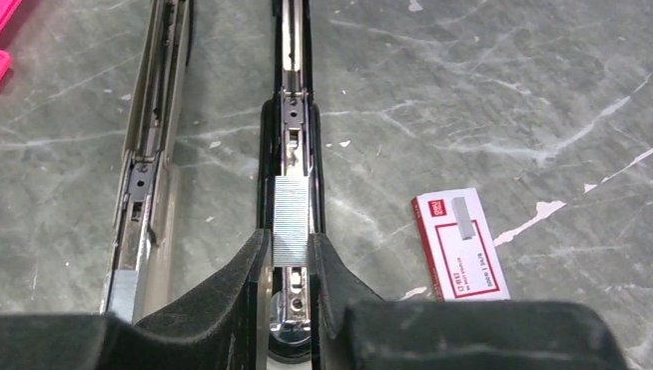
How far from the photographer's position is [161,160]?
0.766 ft

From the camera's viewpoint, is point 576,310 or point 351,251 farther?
point 351,251

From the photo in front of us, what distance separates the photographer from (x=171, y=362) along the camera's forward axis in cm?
4.5

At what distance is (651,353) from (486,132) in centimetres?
16.1

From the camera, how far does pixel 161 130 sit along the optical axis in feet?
0.805

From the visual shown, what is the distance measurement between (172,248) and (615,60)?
352 millimetres

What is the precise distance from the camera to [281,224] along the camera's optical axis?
0.148m

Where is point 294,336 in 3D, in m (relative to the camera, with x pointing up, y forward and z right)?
(-0.077, 0.220, -0.017)

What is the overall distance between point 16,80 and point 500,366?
1.078ft

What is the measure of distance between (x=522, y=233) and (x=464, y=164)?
5.6 cm

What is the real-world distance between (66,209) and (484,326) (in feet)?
0.865

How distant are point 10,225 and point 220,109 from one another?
138 millimetres

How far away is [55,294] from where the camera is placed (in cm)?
22.4

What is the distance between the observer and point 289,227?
14.8cm

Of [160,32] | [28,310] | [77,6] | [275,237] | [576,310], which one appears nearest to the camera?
[576,310]

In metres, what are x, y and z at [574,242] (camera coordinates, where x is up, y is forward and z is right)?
(-0.036, 0.276, 0.155)

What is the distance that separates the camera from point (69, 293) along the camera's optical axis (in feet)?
0.738

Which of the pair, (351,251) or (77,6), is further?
(77,6)

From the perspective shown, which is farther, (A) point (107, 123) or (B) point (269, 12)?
(B) point (269, 12)

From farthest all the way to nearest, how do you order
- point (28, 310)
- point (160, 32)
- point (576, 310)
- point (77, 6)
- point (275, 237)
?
point (77, 6), point (160, 32), point (28, 310), point (275, 237), point (576, 310)

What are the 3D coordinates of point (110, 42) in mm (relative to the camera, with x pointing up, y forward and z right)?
(97, 289, -148)

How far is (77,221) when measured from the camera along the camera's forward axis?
0.788ft

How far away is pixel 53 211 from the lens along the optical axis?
0.240 meters
